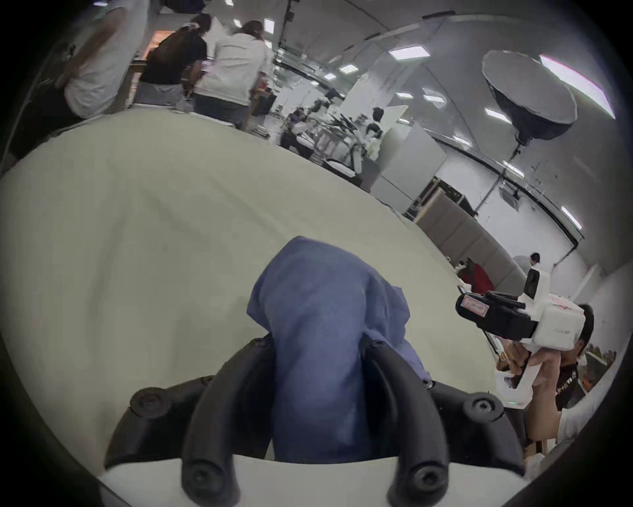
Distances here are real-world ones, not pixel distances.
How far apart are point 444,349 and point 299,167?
0.753 metres

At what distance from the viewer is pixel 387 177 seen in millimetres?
3038

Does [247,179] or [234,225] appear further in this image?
[247,179]

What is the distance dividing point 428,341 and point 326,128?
3974mm

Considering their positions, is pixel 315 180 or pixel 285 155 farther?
pixel 285 155

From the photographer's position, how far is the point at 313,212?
1.384ft

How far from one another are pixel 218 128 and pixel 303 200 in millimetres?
566

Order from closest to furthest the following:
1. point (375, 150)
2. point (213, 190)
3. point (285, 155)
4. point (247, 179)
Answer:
point (213, 190) → point (247, 179) → point (285, 155) → point (375, 150)

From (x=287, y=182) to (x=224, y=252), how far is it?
1.147ft

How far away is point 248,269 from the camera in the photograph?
20.3cm

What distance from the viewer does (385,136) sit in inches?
126.91

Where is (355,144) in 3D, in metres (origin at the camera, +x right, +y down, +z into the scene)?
(0.629, -1.784, 2.677)

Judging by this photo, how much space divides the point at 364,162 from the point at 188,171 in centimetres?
396.4

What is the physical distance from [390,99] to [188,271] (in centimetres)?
661.8

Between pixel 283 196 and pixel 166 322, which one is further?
pixel 283 196

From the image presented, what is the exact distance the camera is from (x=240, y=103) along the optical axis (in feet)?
2.736

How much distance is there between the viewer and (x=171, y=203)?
199 mm

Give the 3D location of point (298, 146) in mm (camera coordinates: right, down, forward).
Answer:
(-347, -2016, 3121)

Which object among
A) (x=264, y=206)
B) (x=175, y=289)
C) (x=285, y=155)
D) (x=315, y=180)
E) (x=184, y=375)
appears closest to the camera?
(x=184, y=375)

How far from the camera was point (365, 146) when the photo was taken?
2.666m

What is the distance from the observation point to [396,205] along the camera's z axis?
3.411 meters

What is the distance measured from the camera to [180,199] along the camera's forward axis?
215 mm

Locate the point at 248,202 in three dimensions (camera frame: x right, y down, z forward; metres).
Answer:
(-0.120, -0.090, 0.304)
